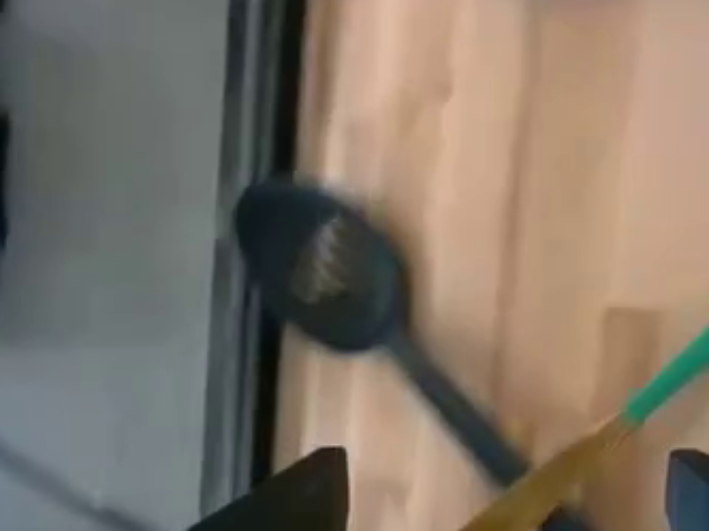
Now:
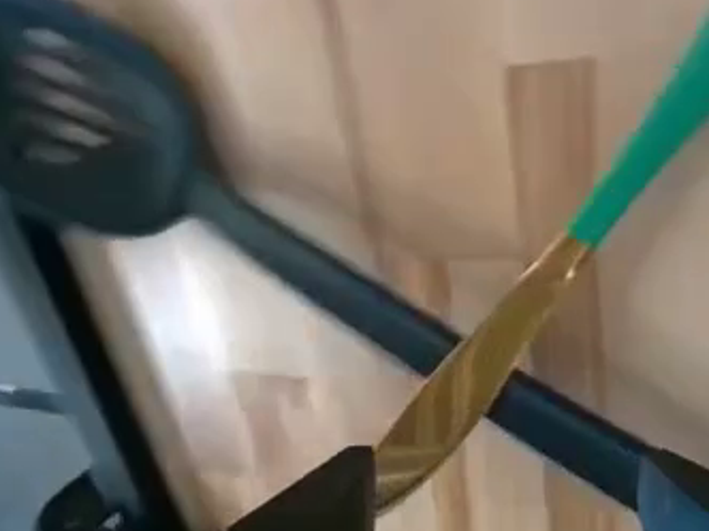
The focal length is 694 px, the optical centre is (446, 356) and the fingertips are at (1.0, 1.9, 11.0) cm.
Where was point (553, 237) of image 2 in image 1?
[614, 412]
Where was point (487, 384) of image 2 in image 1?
[541, 508]
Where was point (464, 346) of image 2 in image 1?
[532, 475]
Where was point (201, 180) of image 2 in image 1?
[396, 324]
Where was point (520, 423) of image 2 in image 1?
out of view
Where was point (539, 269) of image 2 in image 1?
[599, 431]
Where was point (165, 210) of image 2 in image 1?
[371, 336]
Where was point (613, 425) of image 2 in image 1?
out of view
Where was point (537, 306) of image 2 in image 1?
[589, 457]
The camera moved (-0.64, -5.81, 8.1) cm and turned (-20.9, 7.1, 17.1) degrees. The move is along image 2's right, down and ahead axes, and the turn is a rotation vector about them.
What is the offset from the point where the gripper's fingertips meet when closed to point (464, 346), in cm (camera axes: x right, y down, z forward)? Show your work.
Same point in image 1: (532, 475)
Lens distortion: small
Without the rotation = (532, 475) rotated by (20.9, -7.1, -17.1) degrees = (439, 205)
Disparity in y = 205 - 346 = -141 px
Pixels from centre = 205 - 356 = -151 px
Depth = (focal length * move down - pixels from centre * move ahead) / disparity = (694 * (-5.81) - (-151) * 8.1) / (-141) = (-4032.14 - (-1223.1)) / (-141) = -2809.04 / (-141) = 19.9 cm
Right of the camera = (x - centre x) * depth / focal length = (464 - 446) * 19.9 / 694 = 0.5 cm
Down from the camera = (y - centre y) * depth / focal length = (346 - 356) * 19.9 / 694 = -0.3 cm
From the fingertips = (right, down, depth) - fingertips = (0.5, -0.3, 19.9) - (1.0, 1.9, 11.0) = (-0.5, -2.2, 8.9) cm
Between the fingers? no
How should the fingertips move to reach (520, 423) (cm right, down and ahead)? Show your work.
Same point in image 1: out of view, so can't triangulate
Depth by eye ≈ 19.7 cm
Right of the camera = (x - centre x) * depth / focal length = (520 - 446) * 19.7 / 694 = 2.1 cm
Down from the camera = (y - centre y) * depth / focal length = (423 - 356) * 19.7 / 694 = 1.9 cm
From the fingertips = (right, down, depth) - fingertips = (2.1, 1.9, 19.7) - (1.0, 1.9, 11.0) = (1.1, 0.0, 8.7) cm
Between the fingers? no
